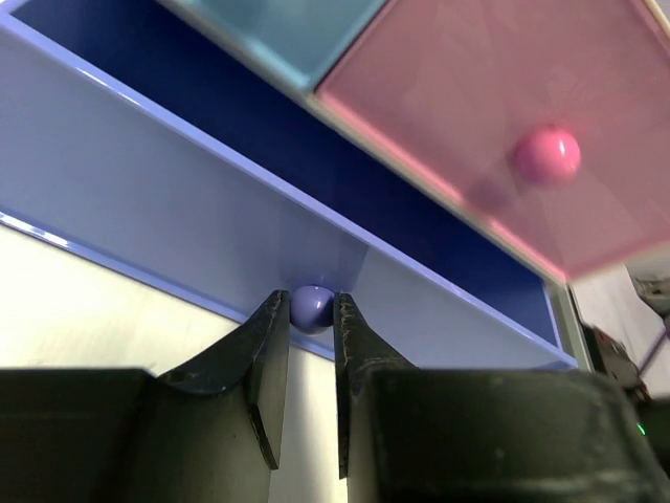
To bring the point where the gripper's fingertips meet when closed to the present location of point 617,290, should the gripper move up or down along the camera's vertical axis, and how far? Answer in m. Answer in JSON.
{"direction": "down", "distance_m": 0.030}

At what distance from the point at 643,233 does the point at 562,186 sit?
0.046 meters

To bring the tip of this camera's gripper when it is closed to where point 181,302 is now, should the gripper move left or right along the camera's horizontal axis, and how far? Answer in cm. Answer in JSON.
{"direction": "left", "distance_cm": 5.1}

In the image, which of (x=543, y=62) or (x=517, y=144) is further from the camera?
(x=517, y=144)

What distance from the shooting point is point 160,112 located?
3.85 inches

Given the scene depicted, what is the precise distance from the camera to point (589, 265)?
184 millimetres

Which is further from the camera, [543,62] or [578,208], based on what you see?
[578,208]

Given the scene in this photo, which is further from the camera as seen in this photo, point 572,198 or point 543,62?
point 572,198

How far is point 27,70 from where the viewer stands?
0.299 ft

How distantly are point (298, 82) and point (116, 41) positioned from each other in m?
0.110

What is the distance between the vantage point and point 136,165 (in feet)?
0.364

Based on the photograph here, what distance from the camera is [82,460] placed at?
0.030 meters

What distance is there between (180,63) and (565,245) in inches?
8.06

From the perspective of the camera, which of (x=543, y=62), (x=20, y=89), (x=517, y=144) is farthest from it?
(x=517, y=144)

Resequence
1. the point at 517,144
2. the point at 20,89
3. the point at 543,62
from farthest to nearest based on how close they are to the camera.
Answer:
the point at 517,144
the point at 543,62
the point at 20,89

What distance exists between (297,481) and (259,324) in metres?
0.081

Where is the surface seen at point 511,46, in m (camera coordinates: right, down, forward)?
(0.051, -0.058, 0.114)

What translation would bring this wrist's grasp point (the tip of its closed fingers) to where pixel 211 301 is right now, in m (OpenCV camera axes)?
(-0.040, 0.001, 0.012)

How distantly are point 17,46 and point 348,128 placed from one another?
9.0 cm

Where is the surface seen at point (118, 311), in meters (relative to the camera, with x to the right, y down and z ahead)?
(-0.073, 0.020, 0.143)

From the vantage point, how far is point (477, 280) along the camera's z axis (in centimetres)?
24.2

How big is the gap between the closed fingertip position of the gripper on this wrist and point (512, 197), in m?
0.086

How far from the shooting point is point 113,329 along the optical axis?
140 mm

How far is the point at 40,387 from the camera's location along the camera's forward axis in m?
0.034

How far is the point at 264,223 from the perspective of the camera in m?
0.124

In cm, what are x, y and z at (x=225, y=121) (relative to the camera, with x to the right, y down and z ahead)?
(-5.3, -7.0, 21.4)

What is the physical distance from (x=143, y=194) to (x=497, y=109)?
0.112 metres
